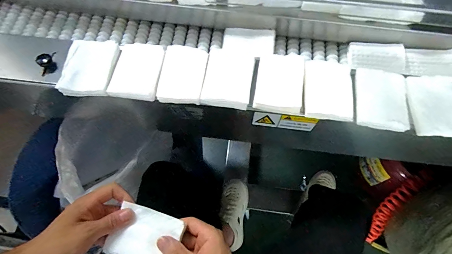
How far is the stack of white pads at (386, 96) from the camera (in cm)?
41.4
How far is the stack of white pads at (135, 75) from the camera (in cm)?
42.8
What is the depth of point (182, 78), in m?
0.413
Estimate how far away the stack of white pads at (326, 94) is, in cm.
41.6
